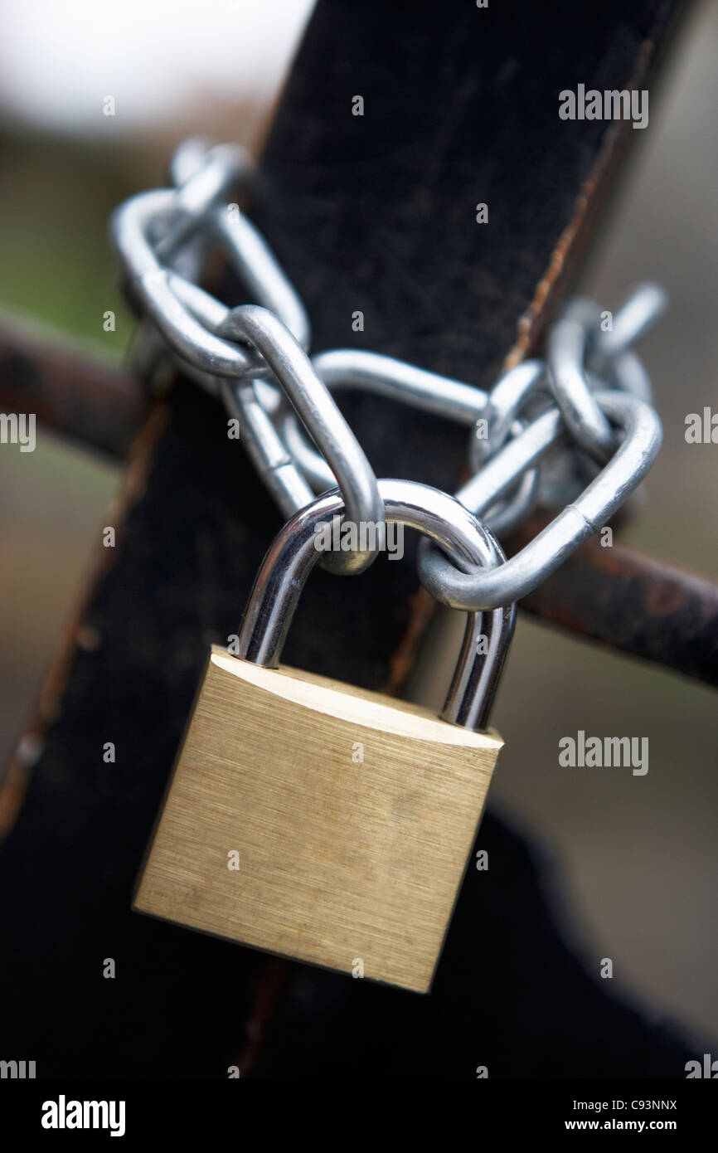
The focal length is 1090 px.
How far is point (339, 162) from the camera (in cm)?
18.0
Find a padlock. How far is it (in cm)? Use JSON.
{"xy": [331, 780], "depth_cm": 15.8}
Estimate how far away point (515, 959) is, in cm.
20.2
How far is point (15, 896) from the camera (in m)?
0.192
